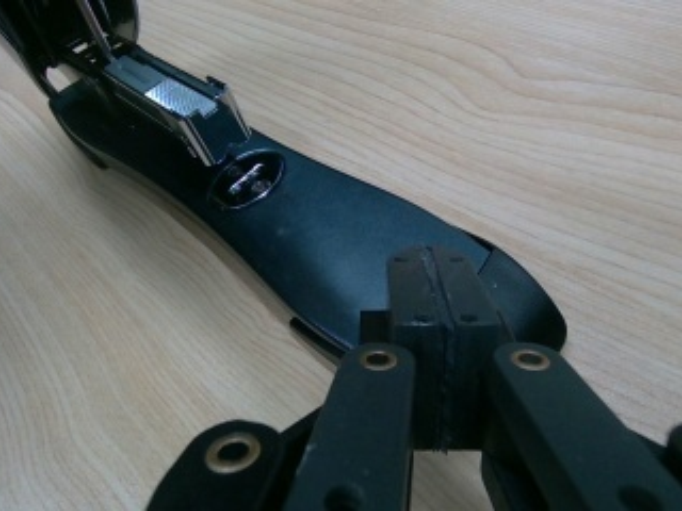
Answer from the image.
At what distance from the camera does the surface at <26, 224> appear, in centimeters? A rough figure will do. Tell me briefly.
The surface at <26, 224> lies at roughly 20 cm from the camera.

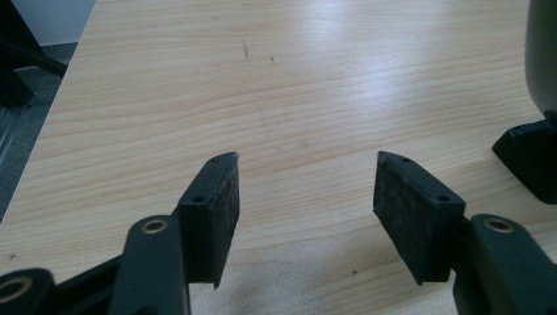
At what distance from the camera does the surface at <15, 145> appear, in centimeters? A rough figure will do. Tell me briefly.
The surface at <15, 145> lies at roughly 99 cm from the camera.

